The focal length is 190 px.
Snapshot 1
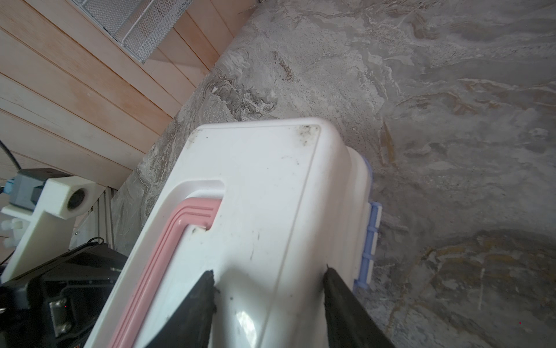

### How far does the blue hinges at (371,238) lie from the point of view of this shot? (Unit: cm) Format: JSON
{"value_cm": 11.4}

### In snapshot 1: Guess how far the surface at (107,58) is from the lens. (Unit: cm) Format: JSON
{"value_cm": 48.0}

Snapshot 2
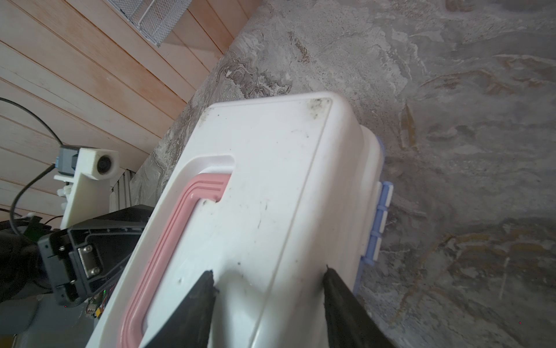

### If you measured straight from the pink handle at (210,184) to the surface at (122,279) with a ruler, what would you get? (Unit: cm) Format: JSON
{"value_cm": 9.5}

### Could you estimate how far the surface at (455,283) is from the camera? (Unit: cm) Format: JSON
{"value_cm": 13.6}

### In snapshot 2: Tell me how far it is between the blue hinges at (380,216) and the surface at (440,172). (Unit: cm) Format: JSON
{"value_cm": 10.1}

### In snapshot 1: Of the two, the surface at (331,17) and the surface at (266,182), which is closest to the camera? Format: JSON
{"value": "surface at (266,182)"}

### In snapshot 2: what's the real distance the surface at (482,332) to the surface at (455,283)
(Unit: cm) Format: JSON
{"value_cm": 2.5}

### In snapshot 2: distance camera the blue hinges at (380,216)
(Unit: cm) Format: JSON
{"value_cm": 11.5}

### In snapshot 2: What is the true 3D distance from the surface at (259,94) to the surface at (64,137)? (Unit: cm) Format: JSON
{"value_cm": 54.0}

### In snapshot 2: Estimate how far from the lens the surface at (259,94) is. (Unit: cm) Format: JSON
{"value_cm": 36.9}

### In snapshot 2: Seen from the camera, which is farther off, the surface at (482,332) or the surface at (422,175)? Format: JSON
{"value": "surface at (422,175)"}

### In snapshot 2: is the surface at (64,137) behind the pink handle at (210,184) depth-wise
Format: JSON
{"value": true}

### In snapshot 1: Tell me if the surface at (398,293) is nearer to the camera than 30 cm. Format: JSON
{"value": true}

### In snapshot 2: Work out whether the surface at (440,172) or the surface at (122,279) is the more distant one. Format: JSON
{"value": "surface at (440,172)"}

